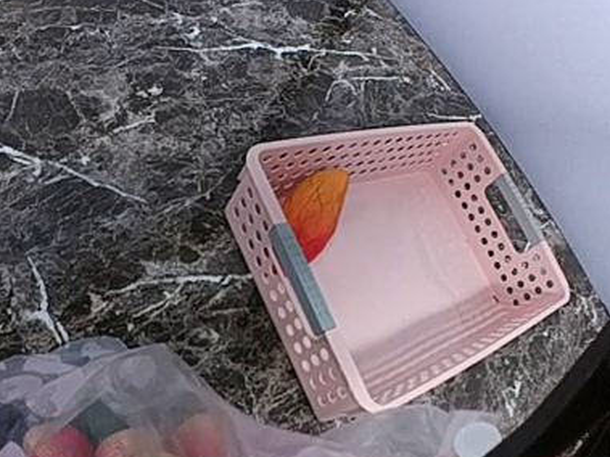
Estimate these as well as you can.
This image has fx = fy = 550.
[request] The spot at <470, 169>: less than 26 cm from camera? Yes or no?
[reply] No.
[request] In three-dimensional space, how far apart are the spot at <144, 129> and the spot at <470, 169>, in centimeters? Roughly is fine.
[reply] 34 cm.
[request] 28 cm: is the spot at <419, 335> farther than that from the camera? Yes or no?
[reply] Yes.
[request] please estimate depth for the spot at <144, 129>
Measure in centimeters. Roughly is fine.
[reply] 47 cm.
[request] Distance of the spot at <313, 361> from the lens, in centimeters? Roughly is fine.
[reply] 39 cm.
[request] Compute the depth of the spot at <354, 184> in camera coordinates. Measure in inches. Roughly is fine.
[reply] 22 in.
